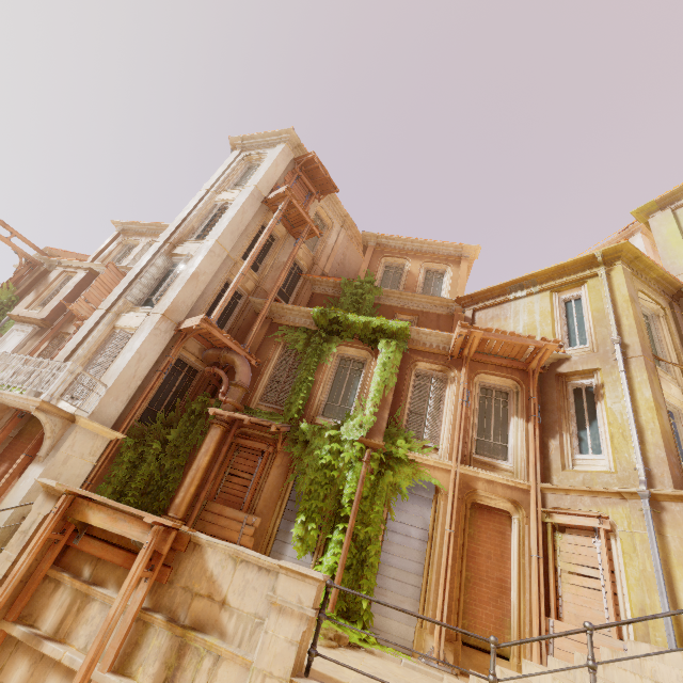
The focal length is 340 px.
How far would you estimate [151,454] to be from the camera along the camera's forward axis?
10320mm

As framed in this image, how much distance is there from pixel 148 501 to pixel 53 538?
5127 mm

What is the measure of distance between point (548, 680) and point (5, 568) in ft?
28.0

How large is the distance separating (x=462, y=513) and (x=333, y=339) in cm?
715

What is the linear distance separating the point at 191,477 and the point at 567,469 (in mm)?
10793

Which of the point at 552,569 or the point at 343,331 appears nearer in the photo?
the point at 552,569

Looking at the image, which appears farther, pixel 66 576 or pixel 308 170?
pixel 308 170

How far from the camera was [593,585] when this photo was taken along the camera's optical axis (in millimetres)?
8031

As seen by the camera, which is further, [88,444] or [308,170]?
[308,170]

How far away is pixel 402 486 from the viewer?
10086 mm

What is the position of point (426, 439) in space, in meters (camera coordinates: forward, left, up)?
(10.95, -2.72, -3.13)

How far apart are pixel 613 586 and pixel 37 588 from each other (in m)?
11.2

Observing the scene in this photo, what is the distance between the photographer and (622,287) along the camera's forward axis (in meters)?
11.4

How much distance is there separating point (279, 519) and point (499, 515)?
21.0 feet

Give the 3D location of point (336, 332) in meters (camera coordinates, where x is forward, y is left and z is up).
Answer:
(13.32, 0.19, 0.35)

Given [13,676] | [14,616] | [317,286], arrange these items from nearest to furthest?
[13,676], [14,616], [317,286]

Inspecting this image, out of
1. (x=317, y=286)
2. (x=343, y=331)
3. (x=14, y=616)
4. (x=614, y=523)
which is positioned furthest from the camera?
(x=317, y=286)

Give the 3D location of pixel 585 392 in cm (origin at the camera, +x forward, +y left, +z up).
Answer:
(1099, -785, -163)

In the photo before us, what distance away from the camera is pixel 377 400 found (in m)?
11.2

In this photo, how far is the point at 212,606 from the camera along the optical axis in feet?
15.3

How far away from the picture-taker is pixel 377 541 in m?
9.27

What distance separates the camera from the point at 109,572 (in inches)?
201

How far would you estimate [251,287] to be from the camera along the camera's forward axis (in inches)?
592
